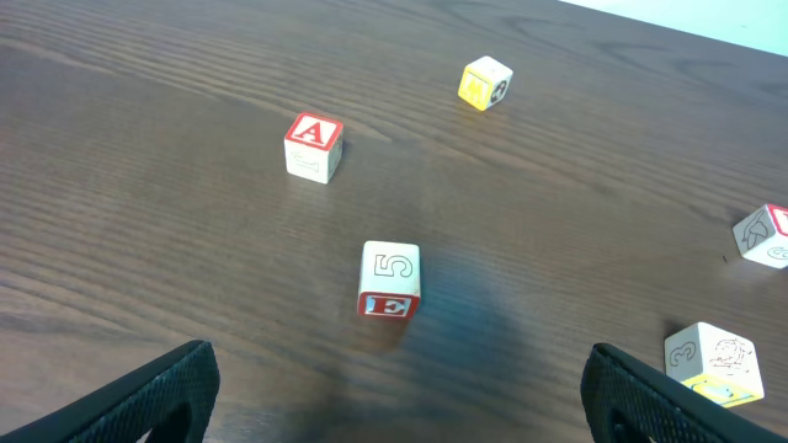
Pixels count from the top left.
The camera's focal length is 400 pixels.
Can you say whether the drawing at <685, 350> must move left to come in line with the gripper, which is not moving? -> Yep
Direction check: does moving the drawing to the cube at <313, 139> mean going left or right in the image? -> Left
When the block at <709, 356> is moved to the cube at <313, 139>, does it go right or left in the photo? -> Left
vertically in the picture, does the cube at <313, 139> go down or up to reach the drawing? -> Down
